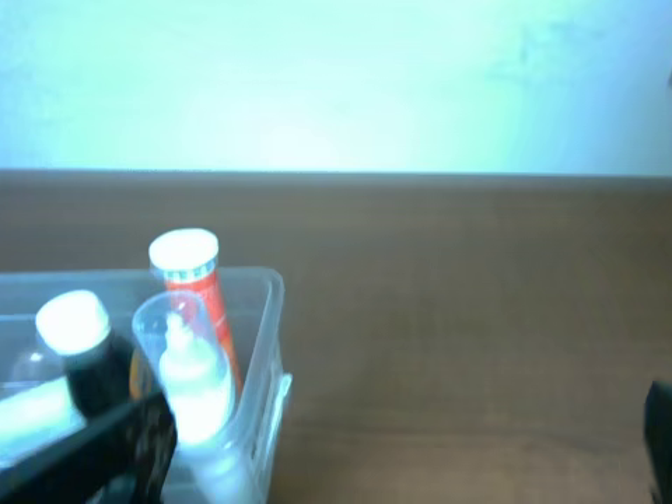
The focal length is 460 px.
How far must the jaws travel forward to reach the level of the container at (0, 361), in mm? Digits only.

185

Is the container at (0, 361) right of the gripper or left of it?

left

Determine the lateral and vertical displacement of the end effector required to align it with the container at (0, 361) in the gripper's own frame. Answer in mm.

280 to the left; 135 down

